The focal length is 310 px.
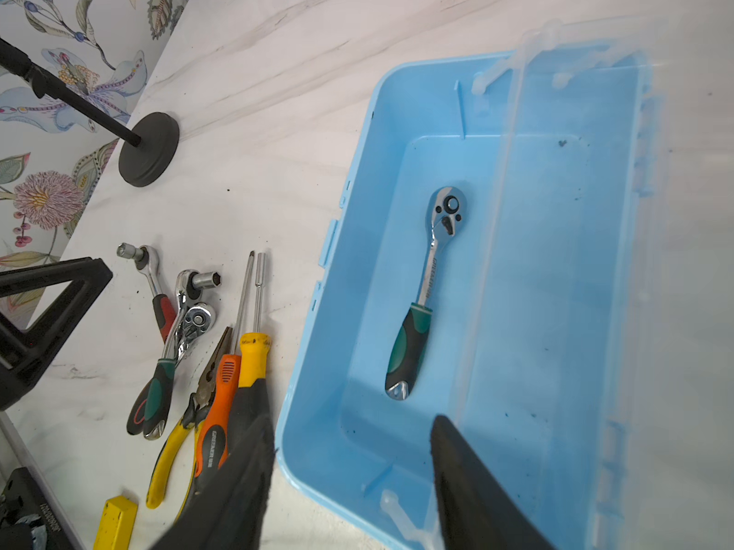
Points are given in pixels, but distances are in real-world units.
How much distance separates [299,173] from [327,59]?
141 millimetres

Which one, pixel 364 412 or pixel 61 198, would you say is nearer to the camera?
pixel 364 412

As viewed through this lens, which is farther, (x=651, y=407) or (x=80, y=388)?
(x=80, y=388)

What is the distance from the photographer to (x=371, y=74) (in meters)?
0.322

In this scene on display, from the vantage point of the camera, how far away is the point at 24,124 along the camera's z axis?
1.412 feet

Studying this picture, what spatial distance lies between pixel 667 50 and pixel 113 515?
58.7cm

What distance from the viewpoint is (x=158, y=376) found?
0.286 meters

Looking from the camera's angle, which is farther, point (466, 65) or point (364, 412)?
point (364, 412)

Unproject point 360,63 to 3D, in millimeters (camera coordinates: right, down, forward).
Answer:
(-8, -220, 331)

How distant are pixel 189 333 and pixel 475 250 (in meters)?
0.282

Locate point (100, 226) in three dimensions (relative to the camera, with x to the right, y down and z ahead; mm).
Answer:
(-410, -70, 445)

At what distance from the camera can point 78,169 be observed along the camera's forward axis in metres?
0.501

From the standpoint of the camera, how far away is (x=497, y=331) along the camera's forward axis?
0.220 m

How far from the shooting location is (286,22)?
0.399 m

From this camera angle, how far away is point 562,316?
0.687ft

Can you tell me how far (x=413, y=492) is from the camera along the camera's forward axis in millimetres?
198

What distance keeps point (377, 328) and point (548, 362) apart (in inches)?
4.61
